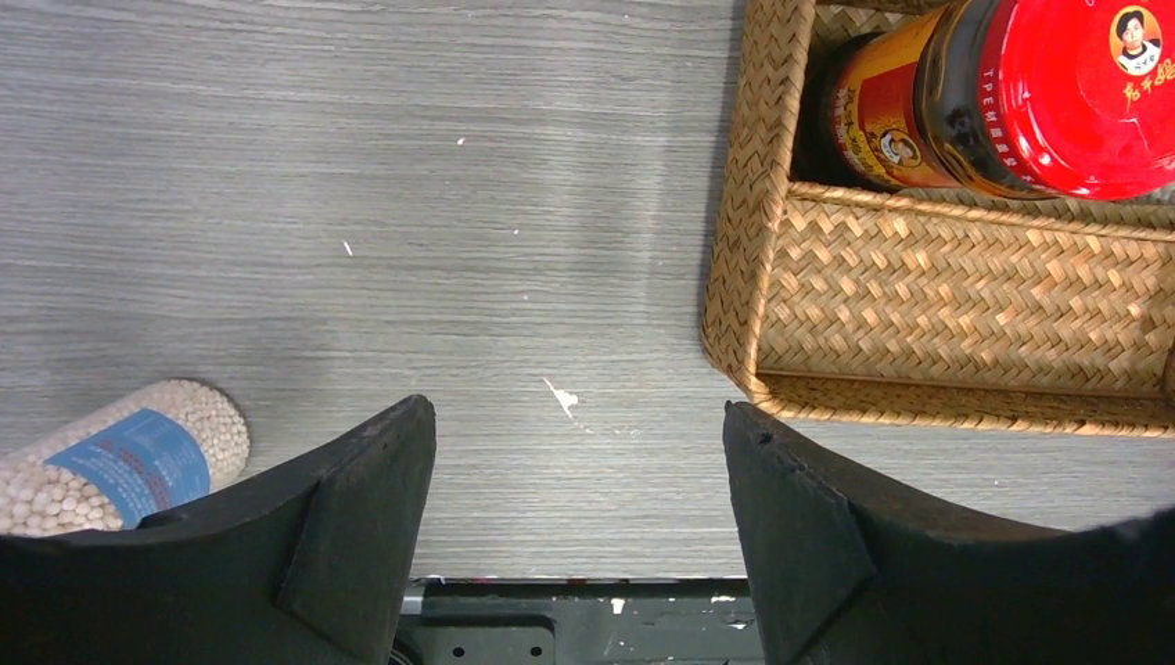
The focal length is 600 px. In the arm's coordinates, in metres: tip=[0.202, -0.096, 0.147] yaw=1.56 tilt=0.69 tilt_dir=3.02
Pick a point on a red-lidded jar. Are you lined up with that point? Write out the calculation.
Red-lidded jar: pixel (1005, 100)
Spot straight below the gripper: (555, 320)
Error right in the image ≈ 0.100 m
Error up in the image ≈ 0.074 m
Image right, in the arm's axes = (cos(yaw), sin(yaw)) = (cos(1.56), sin(1.56)) = (0.011, 1.000)
Image up, in the arm's axes = (-sin(yaw), cos(yaw)) = (-1.000, 0.011)
Move = error right × image right + error up × image up = 0.100 × (0.011, 1.000) + 0.074 × (-1.000, 0.011) = (-0.073, 0.101) m
New position = tip + move = (0.202, -0.096) + (-0.073, 0.101) = (0.129, 0.005) m
Distance to move = √((-0.073)² + 0.101²) = 0.125 m
Lined up (within 0.02 m)? 0.125 ≥ 0.02, so no
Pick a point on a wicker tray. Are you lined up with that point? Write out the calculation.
Wicker tray: pixel (923, 308)
Spot straight below the gripper: (555, 320)
Error right in the image ≈ 0.180 m
Error up in the image ≈ 0.005 m
Image right, in the arm's axes = (cos(yaw), sin(yaw)) = (cos(1.56), sin(1.56)) = (0.011, 1.000)
Image up, in the arm's axes = (-sin(yaw), cos(yaw)) = (-1.000, 0.011)
Move = error right × image right + error up × image up = 0.180 × (0.011, 1.000) + 0.005 × (-1.000, 0.011) = (-0.003, 0.180) m
New position = tip + move = (0.202, -0.096) + (-0.003, 0.180) = (0.199, 0.084) m
Distance to move = √((-0.003)² + 0.180²) = 0.180 m
Lined up (within 0.02 m)? 0.180 ≥ 0.02, so no
